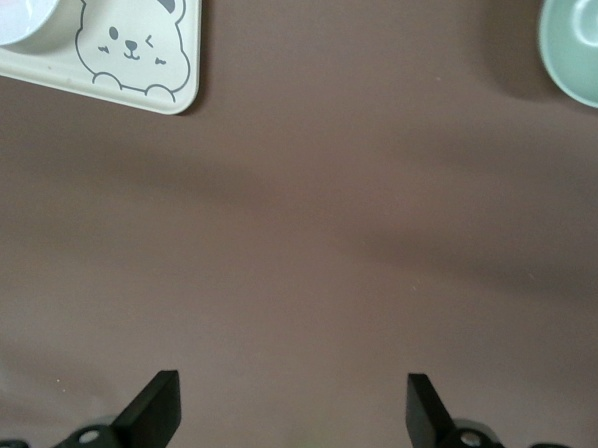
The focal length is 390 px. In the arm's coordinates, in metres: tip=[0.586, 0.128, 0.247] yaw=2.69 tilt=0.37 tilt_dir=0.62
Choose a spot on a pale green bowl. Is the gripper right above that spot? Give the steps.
Pale green bowl: at (590, 37)
Where the gripper would land: (354, 195)
Offset right in the picture ~ 0.177 m
Offset up in the picture ~ 0.138 m
Picture right, in the arm's axes = (cos(yaw), sin(yaw)) = (cos(2.69), sin(2.69)) = (-0.900, 0.436)
Picture up, in the arm's axes = (-sin(yaw), cos(yaw)) = (-0.436, -0.900)
Move = offset right * picture right + offset up * picture up = 0.177 * (-0.900, 0.436) + 0.138 * (-0.436, -0.900) = (-0.219, -0.047) m
Goal = tip + move = (0.586, 0.128) + (-0.219, -0.047) = (0.367, 0.081) m
Length of the move = sqrt((-0.219)**2 + (-0.047)**2) = 0.224 m
Lined up (within 0.02 m)? 0.224 >= 0.02, so no
